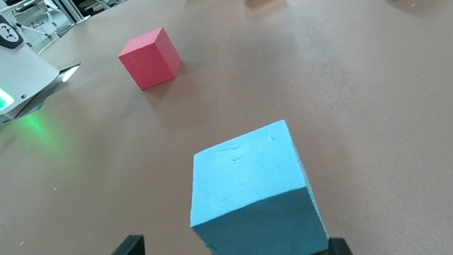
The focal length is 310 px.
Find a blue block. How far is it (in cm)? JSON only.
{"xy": [255, 214], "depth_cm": 15.8}
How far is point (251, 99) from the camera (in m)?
0.34
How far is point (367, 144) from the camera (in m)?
0.23
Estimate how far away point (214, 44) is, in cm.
49.9
